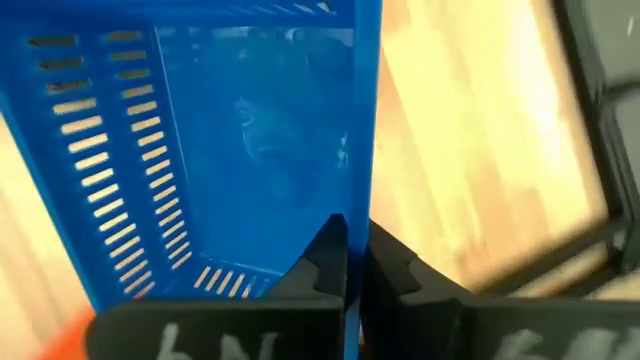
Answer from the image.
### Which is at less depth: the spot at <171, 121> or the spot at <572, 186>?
spot at <171, 121>

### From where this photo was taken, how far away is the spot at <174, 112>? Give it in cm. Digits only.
20.9

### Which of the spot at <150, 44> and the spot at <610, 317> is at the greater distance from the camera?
spot at <150, 44>

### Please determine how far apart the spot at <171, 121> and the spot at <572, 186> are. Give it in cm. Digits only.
47.3

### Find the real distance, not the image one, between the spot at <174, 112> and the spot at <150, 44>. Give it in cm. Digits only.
4.2

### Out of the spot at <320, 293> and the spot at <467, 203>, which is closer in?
spot at <320, 293>

